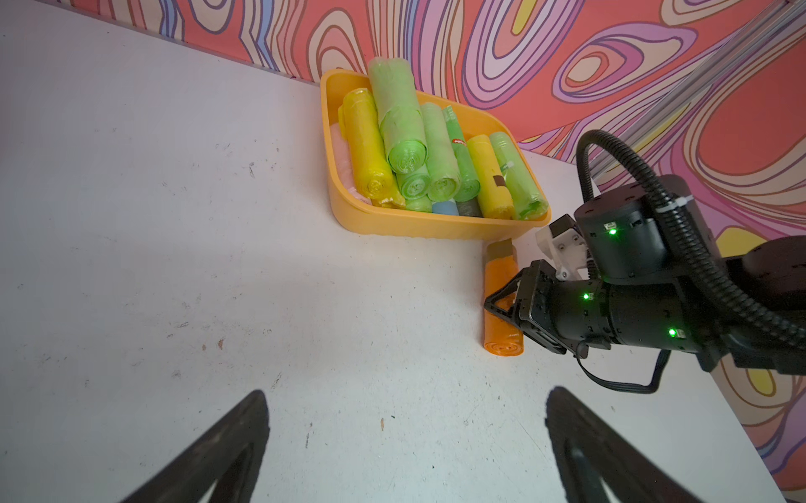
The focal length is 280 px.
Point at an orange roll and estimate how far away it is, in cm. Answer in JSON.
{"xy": [502, 336], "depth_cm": 33.9}
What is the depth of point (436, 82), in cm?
55.8
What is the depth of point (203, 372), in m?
0.235
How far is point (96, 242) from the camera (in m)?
0.249
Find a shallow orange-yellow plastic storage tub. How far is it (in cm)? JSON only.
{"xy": [365, 219], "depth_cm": 31.1}
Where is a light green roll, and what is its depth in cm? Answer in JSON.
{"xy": [527, 198], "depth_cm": 40.4}
